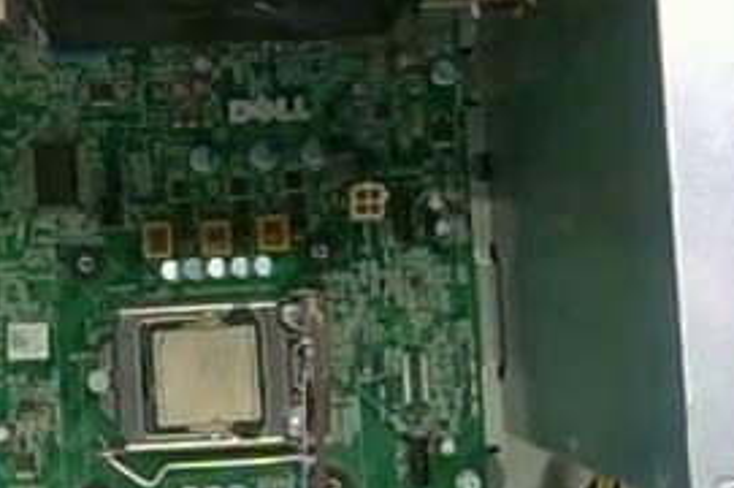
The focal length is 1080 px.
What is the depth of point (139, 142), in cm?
34.6
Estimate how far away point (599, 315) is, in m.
0.25
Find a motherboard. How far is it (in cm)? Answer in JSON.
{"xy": [28, 277], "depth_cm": 34.4}
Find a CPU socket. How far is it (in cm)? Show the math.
Location: (204, 372)
Endpoints: (196, 307), (204, 445)
Size in the image = √((204 − 196)² + (445 − 307)²) = 138 px
Physical size ≈ 4.3 cm
Distance = focal length × physical size / size in the image = 1080 × 4.3 / 138 = 33.7 cm
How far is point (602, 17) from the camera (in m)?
0.24
